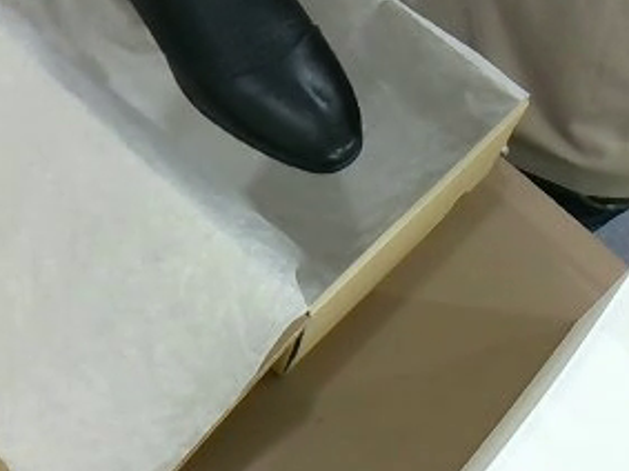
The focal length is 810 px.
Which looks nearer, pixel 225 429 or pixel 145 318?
pixel 145 318

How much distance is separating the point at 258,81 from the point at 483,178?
0.253 metres

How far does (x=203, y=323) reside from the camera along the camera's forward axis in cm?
42.3

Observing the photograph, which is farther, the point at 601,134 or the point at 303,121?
the point at 601,134

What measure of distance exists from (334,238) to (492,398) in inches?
6.19

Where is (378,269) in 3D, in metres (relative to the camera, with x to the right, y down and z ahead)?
(0.040, 0.021, 0.497)

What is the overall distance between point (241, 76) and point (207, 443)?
0.230 m

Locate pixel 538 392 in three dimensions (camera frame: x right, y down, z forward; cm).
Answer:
(13.3, 9.1, 45.7)

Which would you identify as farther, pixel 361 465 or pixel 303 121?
pixel 361 465

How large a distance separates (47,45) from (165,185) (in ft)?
0.431

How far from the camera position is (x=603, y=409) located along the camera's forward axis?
21.16 inches

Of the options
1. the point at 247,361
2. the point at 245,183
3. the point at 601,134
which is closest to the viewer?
the point at 247,361

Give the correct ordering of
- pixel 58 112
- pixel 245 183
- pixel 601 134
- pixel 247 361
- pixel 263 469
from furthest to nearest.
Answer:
pixel 601 134
pixel 245 183
pixel 263 469
pixel 58 112
pixel 247 361

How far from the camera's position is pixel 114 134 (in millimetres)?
442

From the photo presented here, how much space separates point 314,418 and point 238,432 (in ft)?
0.164

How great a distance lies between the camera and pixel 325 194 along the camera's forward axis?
0.585 metres

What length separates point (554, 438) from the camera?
0.525 m

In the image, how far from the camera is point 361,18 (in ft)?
1.832

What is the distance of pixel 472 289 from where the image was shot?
570mm

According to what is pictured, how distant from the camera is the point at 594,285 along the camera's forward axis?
1.931 ft

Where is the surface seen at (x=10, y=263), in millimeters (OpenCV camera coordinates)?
(-182, 16, 458)

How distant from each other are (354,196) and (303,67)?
17.7 cm

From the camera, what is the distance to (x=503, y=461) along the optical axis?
1.239ft
